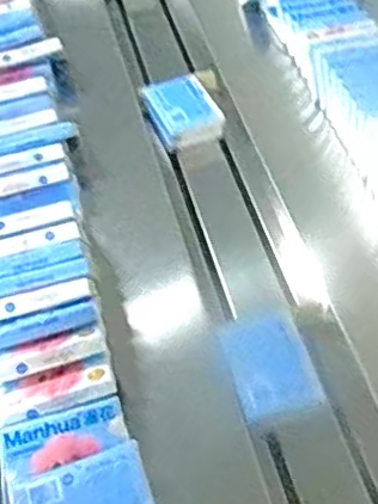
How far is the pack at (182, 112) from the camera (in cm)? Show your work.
Endpoints: (151, 122), (215, 101)
Actual span ≈ 10.6 cm
Span in pixels = √((215 − 151)² + (122 − 101)²) = 67 px
Focal length ≈ 690 px
Distance = focal length × actual span ÷ span in pixels = 690 × 10.6 ÷ 67 = 109.2 cm
